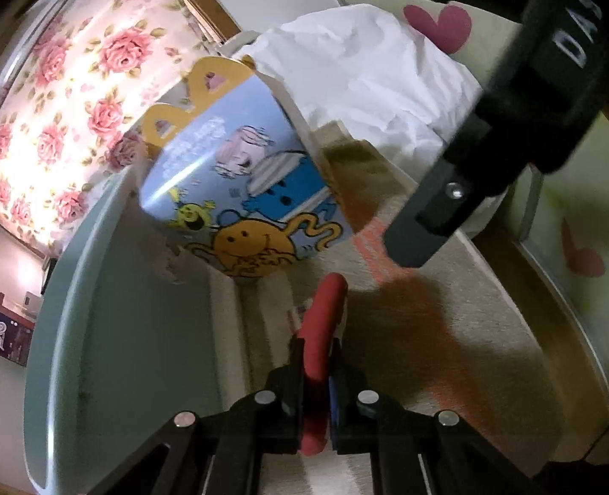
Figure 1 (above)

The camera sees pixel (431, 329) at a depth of 6.0 in.
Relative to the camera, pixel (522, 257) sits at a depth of 26.2 in.
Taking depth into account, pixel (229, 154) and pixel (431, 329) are 6.9 in apart.
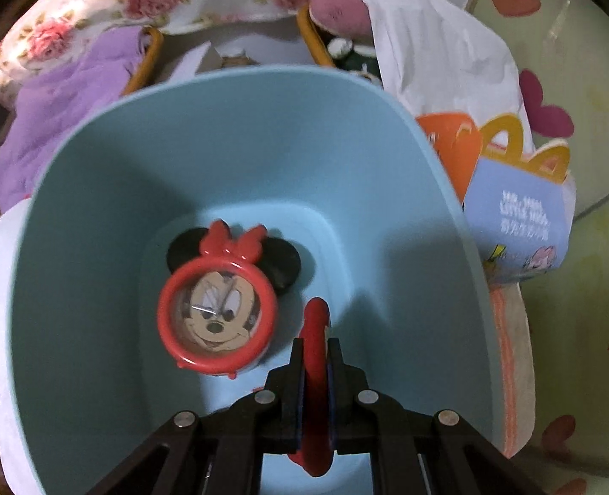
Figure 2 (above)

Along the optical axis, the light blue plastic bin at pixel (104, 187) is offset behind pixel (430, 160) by 1.7 in.
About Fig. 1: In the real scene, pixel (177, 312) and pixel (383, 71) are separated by 23.8 in, point to point.
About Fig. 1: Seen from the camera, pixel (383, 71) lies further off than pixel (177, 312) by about 10.9 in.
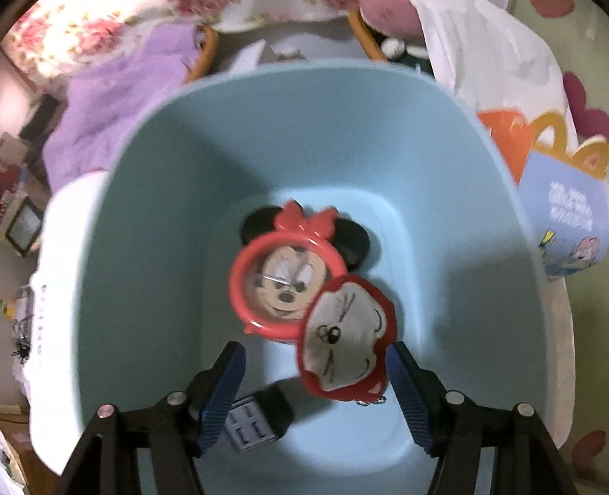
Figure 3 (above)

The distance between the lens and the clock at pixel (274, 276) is 8.8 in.
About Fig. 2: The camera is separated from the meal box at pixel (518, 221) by 5.2 in.
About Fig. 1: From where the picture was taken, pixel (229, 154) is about 6.2 in away.
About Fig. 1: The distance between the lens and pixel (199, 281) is 10.4 in.
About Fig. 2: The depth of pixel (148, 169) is 7.3 in.
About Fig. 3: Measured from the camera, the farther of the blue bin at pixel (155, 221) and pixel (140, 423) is the blue bin at pixel (155, 221).
